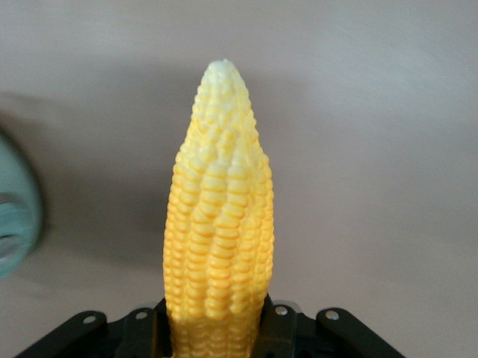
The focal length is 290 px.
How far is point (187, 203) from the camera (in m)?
0.102
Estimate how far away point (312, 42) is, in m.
0.281
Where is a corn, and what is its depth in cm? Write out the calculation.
Pixel: (219, 221)
Endpoints: (167, 208), (272, 208)
Size in pixels = 272 − 167 = 105 px
True size ≈ 3.9 cm
Distance = focal length × true size / size in pixels = 290 × 3.9 / 105 = 10.8 cm
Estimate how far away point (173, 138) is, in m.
0.335
